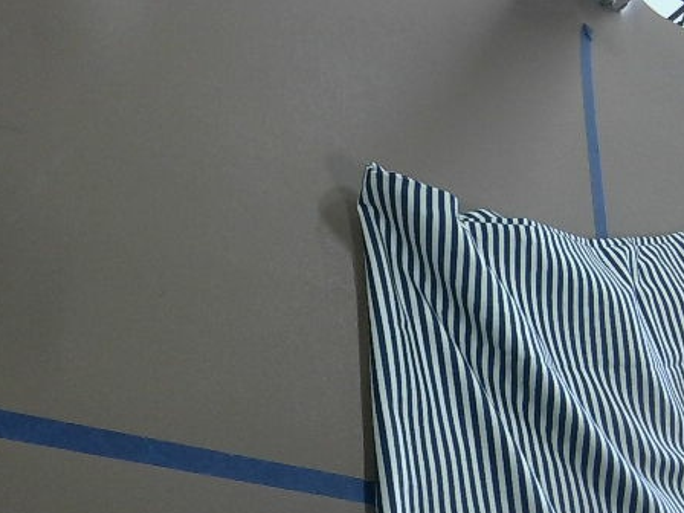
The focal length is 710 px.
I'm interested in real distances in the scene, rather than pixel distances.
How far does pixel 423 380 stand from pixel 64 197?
0.189 meters

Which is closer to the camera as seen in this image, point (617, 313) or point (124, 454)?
point (124, 454)

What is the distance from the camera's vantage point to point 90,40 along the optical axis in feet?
1.088

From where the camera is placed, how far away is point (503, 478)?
350 millimetres

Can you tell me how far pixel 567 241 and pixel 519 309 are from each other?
2.18 inches

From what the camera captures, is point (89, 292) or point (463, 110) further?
point (463, 110)

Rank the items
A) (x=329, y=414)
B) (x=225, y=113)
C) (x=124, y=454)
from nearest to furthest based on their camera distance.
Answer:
(x=124, y=454) → (x=329, y=414) → (x=225, y=113)

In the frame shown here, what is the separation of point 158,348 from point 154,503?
6.1 cm

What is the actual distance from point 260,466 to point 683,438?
0.835ft

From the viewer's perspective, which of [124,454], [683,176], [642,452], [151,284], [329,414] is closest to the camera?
[124,454]

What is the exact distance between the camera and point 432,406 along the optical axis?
35.0cm

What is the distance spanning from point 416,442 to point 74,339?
16.2 cm

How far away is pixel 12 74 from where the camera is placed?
307 millimetres

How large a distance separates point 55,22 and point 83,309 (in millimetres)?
143

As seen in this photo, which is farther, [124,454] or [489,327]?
[489,327]

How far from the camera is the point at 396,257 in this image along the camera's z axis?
370mm

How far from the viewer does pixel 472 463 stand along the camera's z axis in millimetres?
348

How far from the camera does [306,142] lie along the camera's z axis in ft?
1.225

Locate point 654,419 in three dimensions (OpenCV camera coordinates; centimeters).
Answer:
(17.3, 9.0, 41.5)

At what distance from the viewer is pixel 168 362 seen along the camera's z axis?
0.980 feet

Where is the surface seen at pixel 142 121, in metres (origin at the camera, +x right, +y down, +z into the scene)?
(-0.095, -0.065, 0.331)

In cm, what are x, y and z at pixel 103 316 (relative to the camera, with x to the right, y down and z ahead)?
(-10.0, 2.5, 29.2)

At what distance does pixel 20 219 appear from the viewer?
0.945ft
